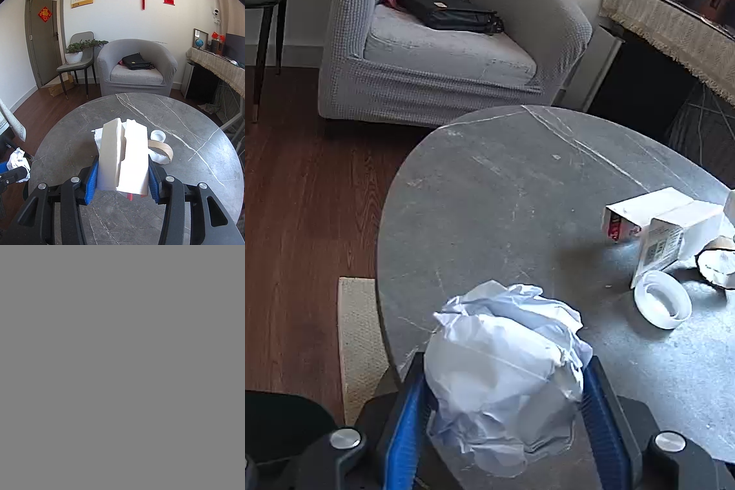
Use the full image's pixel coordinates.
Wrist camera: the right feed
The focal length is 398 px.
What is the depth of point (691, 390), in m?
0.206
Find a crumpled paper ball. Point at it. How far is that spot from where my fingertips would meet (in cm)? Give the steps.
Where the fingertips would meet: at (504, 367), depth: about 13.1 cm
Crumpled paper ball: at (509, 375), depth: about 9.9 cm
Forward = object depth - fingertip depth = 9.9 - 13.1 = -3.2 cm
Right of the fingertips: about 0.1 cm
Down from the fingertips: about -0.6 cm
Distance = sqrt(forward^2 + right^2 + down^2) = sqrt((-3.2)^2 + 0.1^2 + (-0.6)^2) = 3.3 cm
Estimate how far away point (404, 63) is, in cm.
89.5
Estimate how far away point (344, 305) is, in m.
0.745
